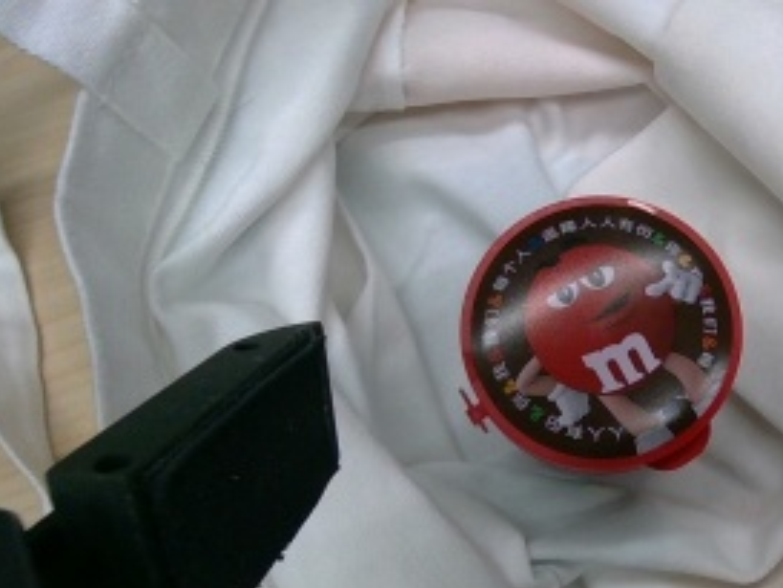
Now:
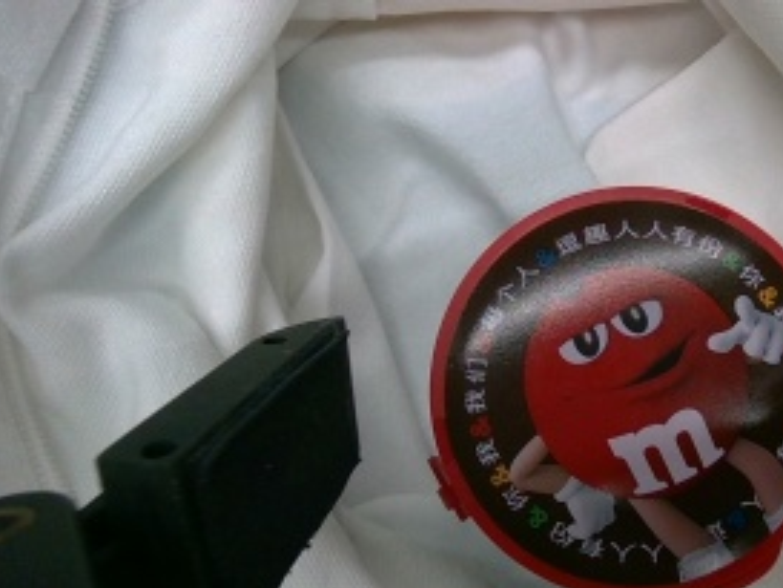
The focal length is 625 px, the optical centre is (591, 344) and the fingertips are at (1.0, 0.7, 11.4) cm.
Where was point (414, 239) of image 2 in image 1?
[435, 270]
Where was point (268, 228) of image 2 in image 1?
[330, 256]
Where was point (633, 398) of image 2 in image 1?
[598, 328]
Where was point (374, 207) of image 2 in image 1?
[404, 248]
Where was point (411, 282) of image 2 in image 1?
[433, 303]
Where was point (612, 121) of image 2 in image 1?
[585, 175]
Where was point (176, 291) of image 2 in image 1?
[265, 303]
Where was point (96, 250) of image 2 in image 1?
[214, 271]
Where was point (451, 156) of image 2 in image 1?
[463, 206]
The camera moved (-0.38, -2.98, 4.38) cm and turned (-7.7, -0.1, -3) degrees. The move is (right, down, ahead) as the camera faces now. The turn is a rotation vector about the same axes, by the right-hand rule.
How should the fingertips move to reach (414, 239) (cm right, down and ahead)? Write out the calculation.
Same point in image 1: (435, 270)
Lens distortion: small
With the camera's turn undone = (435, 270) rotated by (7.7, 0.1, 3) degrees = (438, 175)
Disparity in y = 175 - 239 = -64 px
Pixels from centre = 175 - 344 = -169 px
Depth = (focal length * move down - pixels from centre * move ahead) / disparity = (625 * (-2.98) - (-169) * 4.38) / (-64) = (-1862.5 - (-740.22)) / (-64) = -1122.28 / (-64) = 17.5 cm
Right of the camera = (x - centre x) * depth / focal length = (414 - 591) * 17.5 / 625 = -5.0 cm
Down from the camera = (y - centre y) * depth / focal length = (239 - 344) * 17.5 / 625 = -2.9 cm
From the fingertips = (right, down, depth) - fingertips = (-5.0, -2.9, 17.5) - (1.0, 0.7, 11.4) = (-6.0, -3.6, 6.1) cm
Between the fingers? no
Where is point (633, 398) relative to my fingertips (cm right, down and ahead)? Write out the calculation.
Same point in image 1: (598, 328)
Lens distortion: small
With the camera's turn undone = (598, 328) rotated by (7.7, 0.1, 3) degrees = (602, 244)
Disparity in y = 244 - 398 = -154 px
Pixels from centre = 244 - 344 = -100 px
Depth = (focal length * move down - pixels from centre * move ahead) / disparity = (625 * (-2.98) - (-100) * 4.38) / (-154) = (-1862.5 - (-438)) / (-154) = -1424.5 / (-154) = 9.2 cm
Right of the camera = (x - centre x) * depth / focal length = (633 - 591) * 9.2 / 625 = 0.6 cm
Down from the camera = (y - centre y) * depth / focal length = (398 - 344) * 9.2 / 625 = 0.8 cm
From the fingertips = (right, down, depth) - fingertips = (0.6, 0.8, 9.2) - (1.0, 0.7, 11.4) = (-0.4, 0.1, -2.2) cm
Between the fingers? yes
